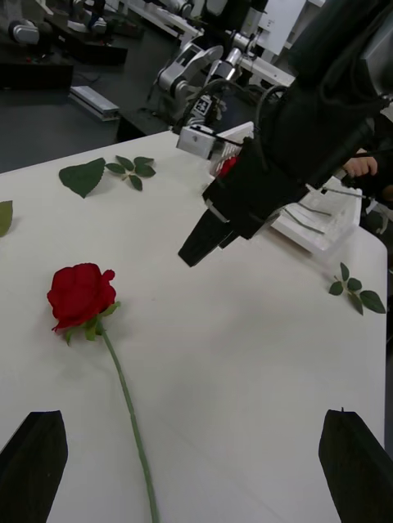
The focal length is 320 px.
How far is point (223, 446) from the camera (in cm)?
36.2
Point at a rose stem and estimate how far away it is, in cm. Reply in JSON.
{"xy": [146, 471], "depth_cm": 31.5}
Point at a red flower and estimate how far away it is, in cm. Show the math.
Location: (77, 295)
Edge pixels: (49, 300), (113, 289)
Size in pixels = √((113 − 49)² + (300 − 289)²) = 65 px
Actual size ≈ 7.3 cm
Distance = focal length × actual size / size in pixels = 320 × 7.3 / 65 = 35.9 cm
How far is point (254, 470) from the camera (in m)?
0.357
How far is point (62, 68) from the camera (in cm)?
251.7
